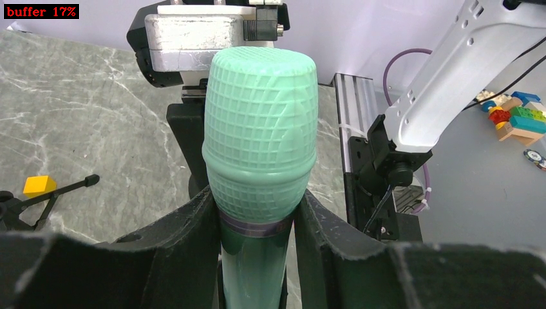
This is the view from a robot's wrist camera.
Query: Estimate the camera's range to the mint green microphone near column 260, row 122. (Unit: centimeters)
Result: 8
